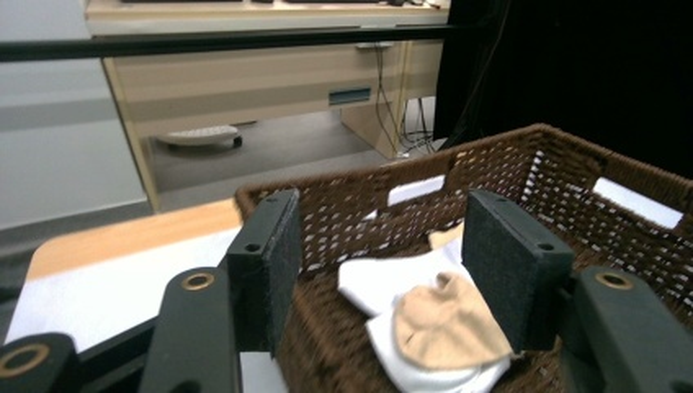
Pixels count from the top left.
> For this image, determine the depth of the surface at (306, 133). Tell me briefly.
The z-distance from the camera to the surface at (306, 133) is 216 centimetres.
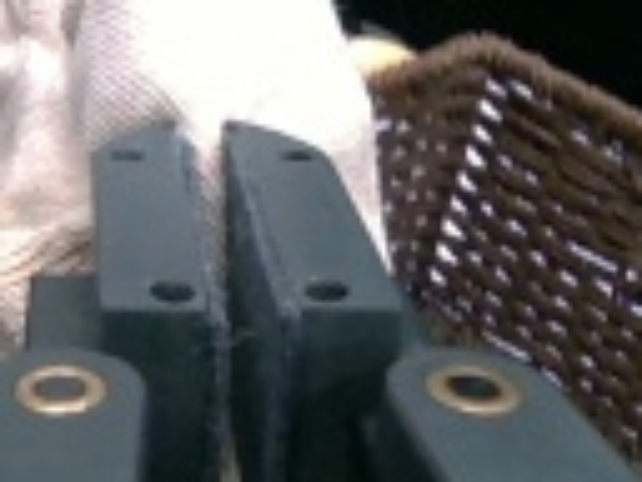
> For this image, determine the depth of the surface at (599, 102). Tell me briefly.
The z-distance from the camera to the surface at (599, 102) is 39 centimetres.
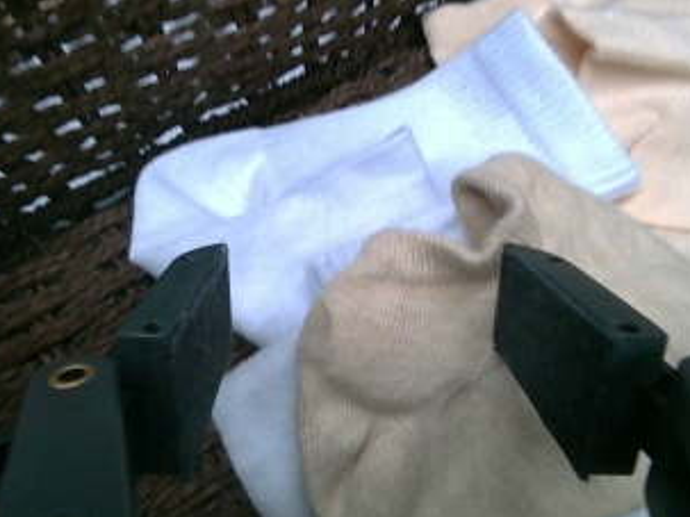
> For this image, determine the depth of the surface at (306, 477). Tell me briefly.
The z-distance from the camera to the surface at (306, 477) is 10 centimetres.
